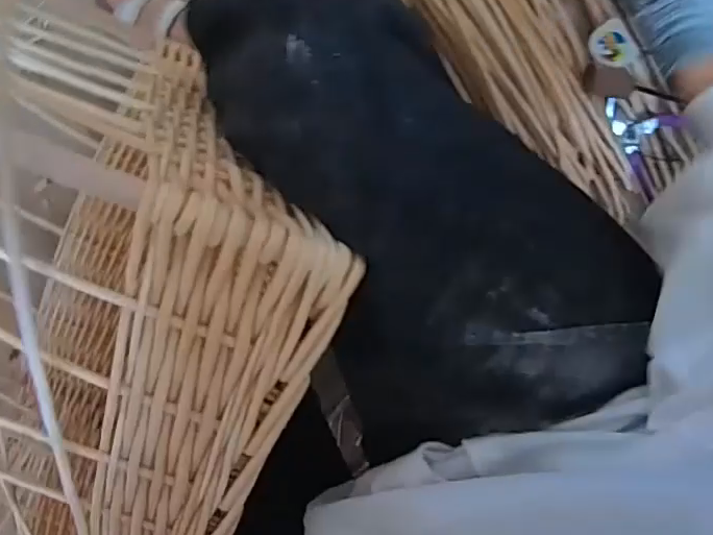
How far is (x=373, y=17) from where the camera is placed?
1.068ft

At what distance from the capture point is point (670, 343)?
35.2 cm

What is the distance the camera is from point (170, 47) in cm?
59.3

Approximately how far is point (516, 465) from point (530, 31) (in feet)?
1.60

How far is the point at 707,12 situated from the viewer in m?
0.34

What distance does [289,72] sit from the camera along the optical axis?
313 mm

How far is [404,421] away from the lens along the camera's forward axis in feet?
1.28

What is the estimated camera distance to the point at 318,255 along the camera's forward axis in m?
0.32

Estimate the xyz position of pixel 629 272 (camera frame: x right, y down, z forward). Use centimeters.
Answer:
(17.2, 0.6, 38.3)

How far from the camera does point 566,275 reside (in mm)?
356

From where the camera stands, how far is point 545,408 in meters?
0.37

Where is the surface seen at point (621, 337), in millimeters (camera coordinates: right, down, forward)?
(156, 46, 361)

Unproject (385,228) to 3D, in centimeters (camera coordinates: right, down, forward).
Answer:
(1.5, -2.0, 32.3)
